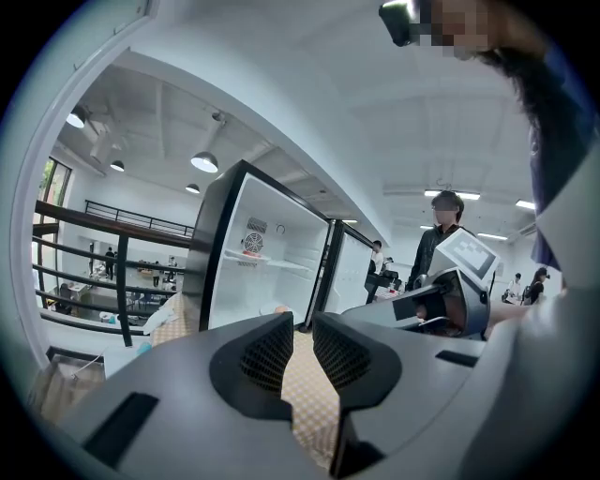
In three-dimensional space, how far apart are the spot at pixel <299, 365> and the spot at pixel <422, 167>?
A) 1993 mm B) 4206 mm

B

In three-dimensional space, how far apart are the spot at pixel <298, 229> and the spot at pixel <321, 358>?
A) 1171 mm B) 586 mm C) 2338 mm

B

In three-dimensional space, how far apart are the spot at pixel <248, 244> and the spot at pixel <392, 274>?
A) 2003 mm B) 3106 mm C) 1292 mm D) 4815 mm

B

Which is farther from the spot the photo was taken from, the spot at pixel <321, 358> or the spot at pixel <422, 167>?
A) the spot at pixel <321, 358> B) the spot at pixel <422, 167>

B

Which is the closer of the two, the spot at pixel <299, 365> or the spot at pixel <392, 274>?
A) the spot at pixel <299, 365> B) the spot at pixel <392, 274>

A

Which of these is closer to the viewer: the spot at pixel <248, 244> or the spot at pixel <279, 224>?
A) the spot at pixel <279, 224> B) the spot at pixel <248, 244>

B

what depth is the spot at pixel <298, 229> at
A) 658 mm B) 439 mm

A

